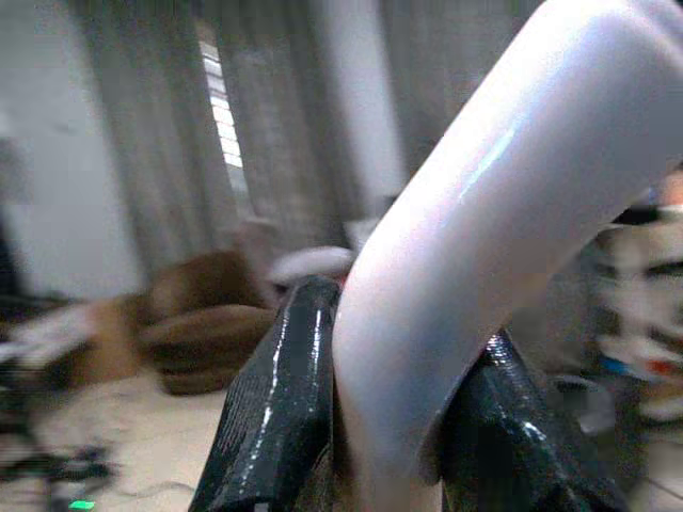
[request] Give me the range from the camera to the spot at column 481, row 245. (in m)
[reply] 0.057 m.
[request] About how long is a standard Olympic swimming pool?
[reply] A standard Olympic swimming pool is 50 metres long.
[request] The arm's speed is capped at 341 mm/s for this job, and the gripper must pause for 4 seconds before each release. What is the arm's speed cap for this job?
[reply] The arm's speed is capped at 341 mm/s.
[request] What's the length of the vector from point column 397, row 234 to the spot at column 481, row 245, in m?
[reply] 0.012 m.
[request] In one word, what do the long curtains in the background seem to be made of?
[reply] Fabric
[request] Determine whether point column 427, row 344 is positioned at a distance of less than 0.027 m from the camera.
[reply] No.
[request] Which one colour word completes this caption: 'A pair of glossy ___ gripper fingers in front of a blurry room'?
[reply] Black
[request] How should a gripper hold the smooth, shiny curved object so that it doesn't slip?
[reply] Firmly, with even pressure
